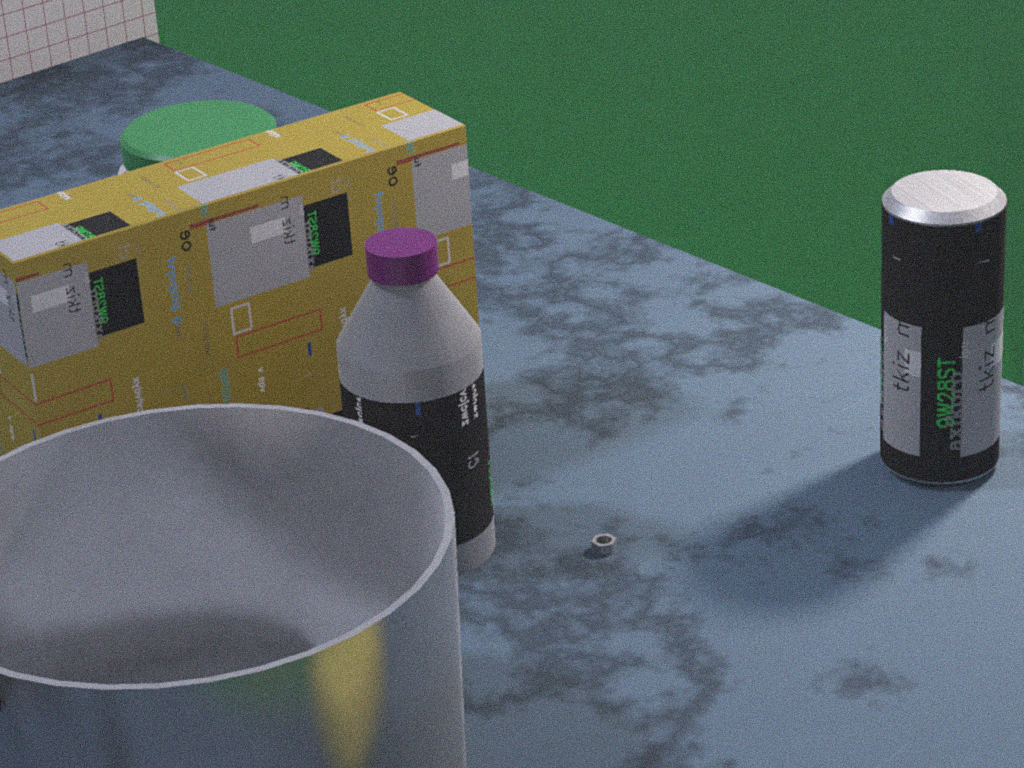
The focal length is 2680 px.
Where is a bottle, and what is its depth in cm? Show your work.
Position in the image: (422, 377)
Edges: (342, 408), (485, 397)
Span in pixels = √((485 - 342)² + (408 - 397)²) = 143 px
Physical span ≈ 6.0 cm
Distance = focal length · physical span / span in pixels = 2680 · 6.0 / 143 = 112.4 cm
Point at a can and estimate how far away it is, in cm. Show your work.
Position in the image: (941, 327)
Edges: (936, 486), (945, 170)
Span in pixels = √((945 - 936)² + (486 - 170)²) = 316 px
Physical span ≈ 14.0 cm
Distance = focal length · physical span / span in pixels = 2680 · 14.0 / 316 = 118.7 cm
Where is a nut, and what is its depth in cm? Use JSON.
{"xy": [604, 544], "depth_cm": 115.6}
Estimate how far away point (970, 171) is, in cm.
320.9
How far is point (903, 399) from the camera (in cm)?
117.7
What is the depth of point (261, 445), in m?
1.057
